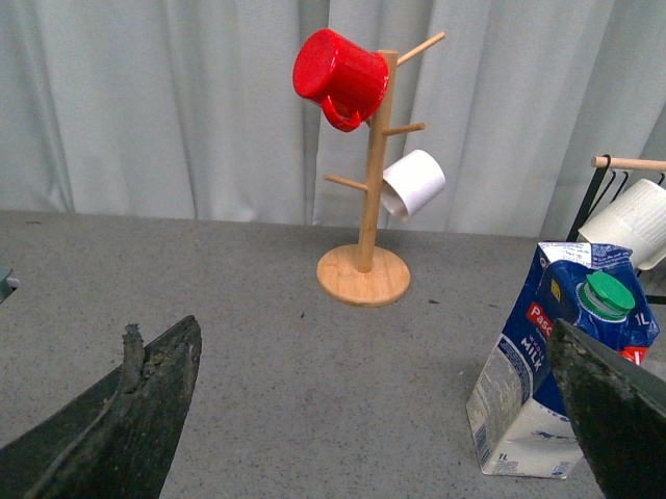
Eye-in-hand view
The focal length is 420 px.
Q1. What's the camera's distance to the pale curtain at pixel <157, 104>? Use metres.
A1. 0.59 m.

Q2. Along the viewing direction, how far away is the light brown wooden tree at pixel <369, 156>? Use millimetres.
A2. 471 mm.

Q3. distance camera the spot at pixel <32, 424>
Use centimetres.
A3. 37 cm.

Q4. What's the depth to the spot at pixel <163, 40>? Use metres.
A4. 0.54 m.

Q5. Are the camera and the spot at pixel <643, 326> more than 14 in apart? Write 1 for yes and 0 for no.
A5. 0

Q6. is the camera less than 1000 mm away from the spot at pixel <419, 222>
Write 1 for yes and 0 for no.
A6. 1

